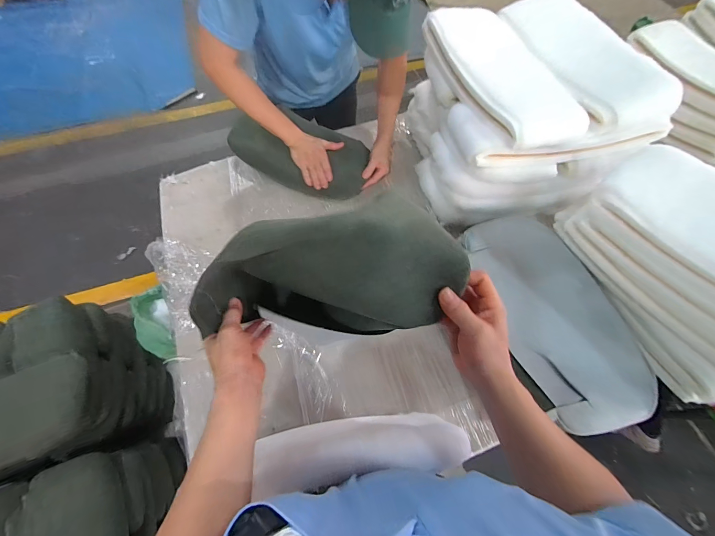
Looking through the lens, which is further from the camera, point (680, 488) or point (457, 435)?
point (680, 488)

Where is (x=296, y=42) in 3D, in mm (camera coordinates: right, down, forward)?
(-150, -559, 789)

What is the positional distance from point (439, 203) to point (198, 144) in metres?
1.891

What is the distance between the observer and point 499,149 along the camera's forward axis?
67.1cm

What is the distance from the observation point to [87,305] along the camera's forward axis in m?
1.052

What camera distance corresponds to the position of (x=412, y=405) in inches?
27.02

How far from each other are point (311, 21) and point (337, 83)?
360 millimetres

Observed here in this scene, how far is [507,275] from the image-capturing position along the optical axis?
0.719 m

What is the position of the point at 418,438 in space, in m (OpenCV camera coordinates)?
(0.087, 0.247, 0.461)

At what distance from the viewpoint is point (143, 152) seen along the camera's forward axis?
7.130ft

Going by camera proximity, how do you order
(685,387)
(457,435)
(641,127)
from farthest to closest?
(641,127) → (685,387) → (457,435)

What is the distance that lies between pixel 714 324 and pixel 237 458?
0.785 metres

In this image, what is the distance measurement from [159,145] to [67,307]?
1.577 m

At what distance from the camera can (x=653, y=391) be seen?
1.974ft

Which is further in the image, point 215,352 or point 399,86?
point 399,86

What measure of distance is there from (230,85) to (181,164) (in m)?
1.509

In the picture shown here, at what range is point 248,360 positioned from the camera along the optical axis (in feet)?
1.451

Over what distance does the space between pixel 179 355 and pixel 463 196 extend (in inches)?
30.91

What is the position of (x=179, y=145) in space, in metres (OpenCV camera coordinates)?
(-1.207, -0.831, 2.160)

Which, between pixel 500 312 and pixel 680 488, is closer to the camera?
pixel 500 312

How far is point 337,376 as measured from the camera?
0.715m

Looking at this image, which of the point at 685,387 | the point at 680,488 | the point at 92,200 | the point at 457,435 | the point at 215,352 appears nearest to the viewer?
the point at 215,352

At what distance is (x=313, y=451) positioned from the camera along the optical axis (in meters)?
0.471
